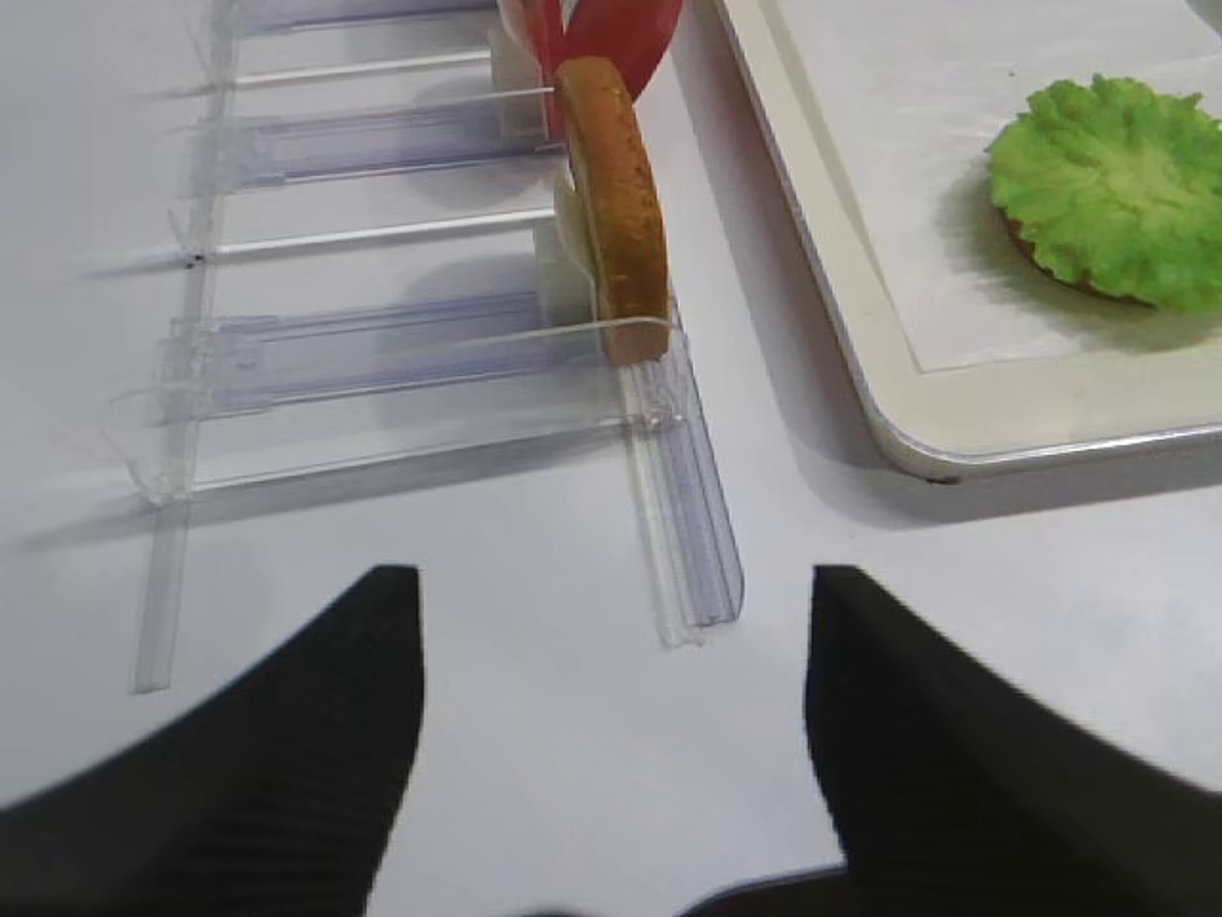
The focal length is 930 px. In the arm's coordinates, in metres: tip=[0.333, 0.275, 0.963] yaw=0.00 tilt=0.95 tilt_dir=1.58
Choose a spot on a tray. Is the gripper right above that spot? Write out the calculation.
Tray: pixel (951, 425)
Going straight down, the gripper lands at: (627, 840)
Offset right in the picture ~ 0.111 m
Offset up in the picture ~ 0.125 m
Picture right, in the arm's axes = (cos(yaw), sin(yaw)) = (cos(0.00), sin(0.00)) = (1.000, 0.000)
Picture up, in the arm's axes = (-sin(yaw), cos(yaw)) = (0.000, 1.000)
Move = offset right * picture right + offset up * picture up = 0.111 * (1.000, 0.000) + 0.125 * (0.000, 1.000) = (0.111, 0.125) m
New position = tip + move = (0.333, 0.275) + (0.111, 0.125) = (0.444, 0.400) m
Distance to move = sqrt(0.111**2 + 0.125**2) = 0.167 m
Lined up (within 0.02 m)? 0.167 >= 0.02, so no
